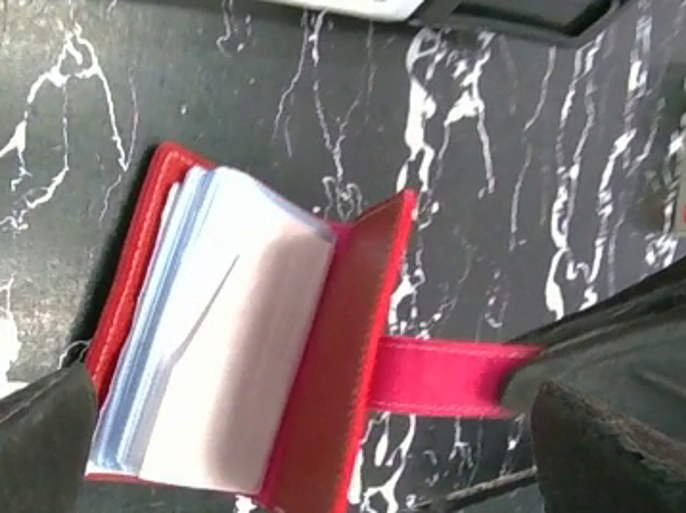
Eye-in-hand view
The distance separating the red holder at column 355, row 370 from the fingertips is six centimetres.
